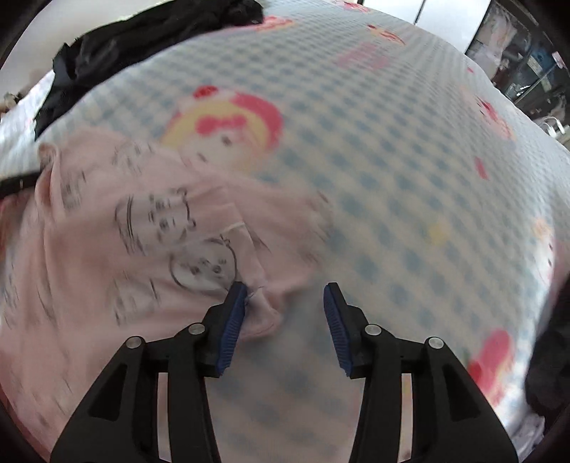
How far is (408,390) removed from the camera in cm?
9.8

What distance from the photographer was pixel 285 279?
120 millimetres

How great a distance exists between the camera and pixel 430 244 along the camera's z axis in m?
0.140

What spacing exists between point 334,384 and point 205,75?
13.40 inches

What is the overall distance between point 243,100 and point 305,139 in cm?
8.6

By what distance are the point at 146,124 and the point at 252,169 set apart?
0.457 feet

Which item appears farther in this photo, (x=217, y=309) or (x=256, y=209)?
(x=256, y=209)

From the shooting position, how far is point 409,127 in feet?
0.645

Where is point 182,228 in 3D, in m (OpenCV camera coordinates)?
(-0.059, -0.002, 0.118)

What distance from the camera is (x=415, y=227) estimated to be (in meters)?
0.145

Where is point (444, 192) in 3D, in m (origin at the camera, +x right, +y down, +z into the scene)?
(0.151, -0.038, 0.163)

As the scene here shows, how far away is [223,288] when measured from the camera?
0.114m

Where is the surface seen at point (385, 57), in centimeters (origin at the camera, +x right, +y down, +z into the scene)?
(19.7, -33.9, 28.9)

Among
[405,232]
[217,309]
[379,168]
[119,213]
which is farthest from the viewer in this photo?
[379,168]

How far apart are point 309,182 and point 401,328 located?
0.385 ft

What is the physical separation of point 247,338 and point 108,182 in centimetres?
15.4

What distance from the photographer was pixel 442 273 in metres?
0.132

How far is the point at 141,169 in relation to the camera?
0.141 metres

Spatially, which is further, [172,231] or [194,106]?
[194,106]

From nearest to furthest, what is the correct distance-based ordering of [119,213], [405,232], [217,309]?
1. [217,309]
2. [119,213]
3. [405,232]

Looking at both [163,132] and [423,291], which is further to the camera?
[163,132]

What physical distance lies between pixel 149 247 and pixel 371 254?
0.450 feet

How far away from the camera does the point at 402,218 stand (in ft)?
0.487
